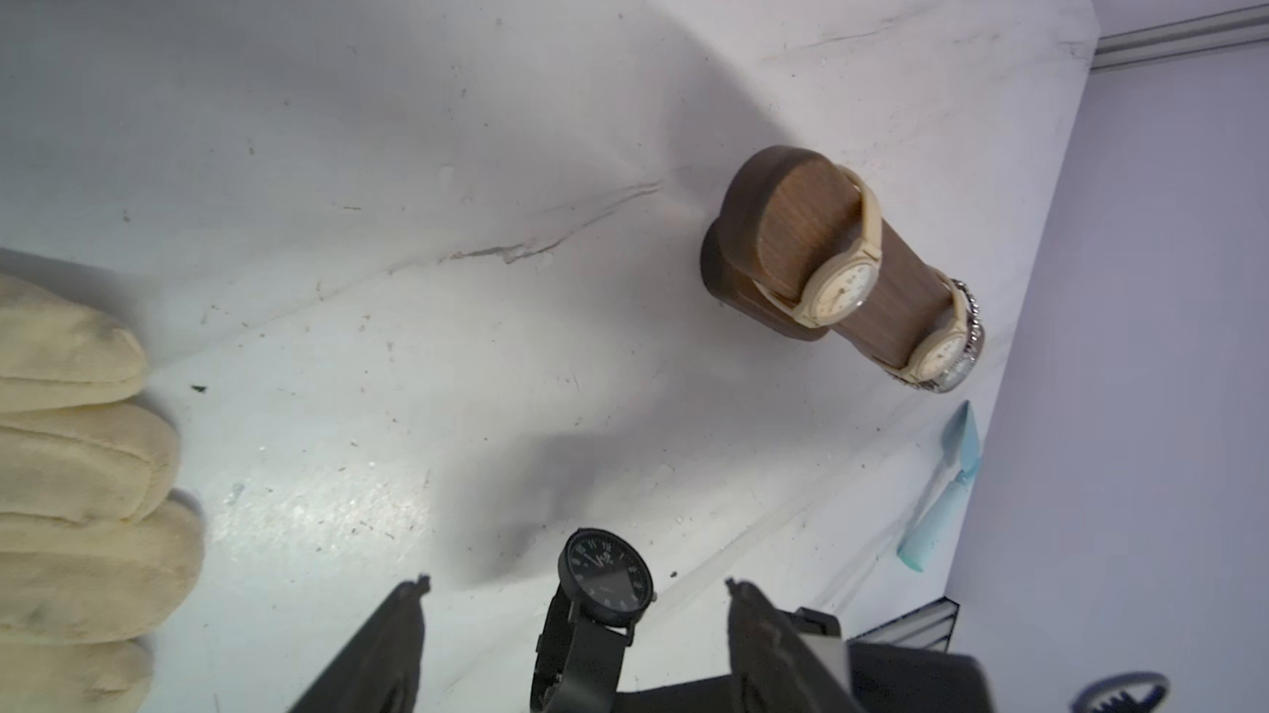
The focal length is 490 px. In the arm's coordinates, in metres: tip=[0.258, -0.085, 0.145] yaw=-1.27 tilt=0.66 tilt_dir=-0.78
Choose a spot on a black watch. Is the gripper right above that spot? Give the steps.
Black watch: at (605, 595)
Spot straight below the gripper: (404, 416)
Error right in the picture ≈ 0.056 m
Error up in the picture ≈ -0.061 m
Picture right, in the arm's axes = (cos(yaw), sin(yaw)) = (cos(-1.27), sin(-1.27)) = (0.296, -0.955)
Picture up, in the arm's axes = (-sin(yaw), cos(yaw)) = (0.955, 0.296)
Move = error right × picture right + error up × picture up = 0.056 × (0.296, -0.955) + (-0.061) × (0.955, 0.296) = (-0.042, -0.072) m
Target = tip + move = (0.258, -0.085) + (-0.042, -0.072) = (0.216, -0.157) m
Length of the move = √((-0.042)² + (-0.072)²) = 0.083 m
Lined up (within 0.02 m)? 0.083 ≥ 0.02, so no
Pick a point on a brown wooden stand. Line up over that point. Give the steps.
Brown wooden stand: at (789, 213)
Spot straight below the gripper: (404, 416)
Error right in the picture ≈ 0.124 m
Error up in the picture ≈ 0.075 m
Picture right, in the arm's axes = (cos(yaw), sin(yaw)) = (cos(-1.27), sin(-1.27)) = (0.296, -0.955)
Picture up, in the arm's axes = (-sin(yaw), cos(yaw)) = (0.955, 0.296)
Move = error right × picture right + error up × picture up = 0.124 × (0.296, -0.955) + 0.075 × (0.955, 0.296) = (0.108, -0.096) m
Target = tip + move = (0.258, -0.085) + (0.108, -0.096) = (0.366, -0.181) m
Length of the move = √(0.108² + (-0.096)²) = 0.144 m
Lined up to begin with (within 0.02 m)? 0.144 ≥ 0.02, so no
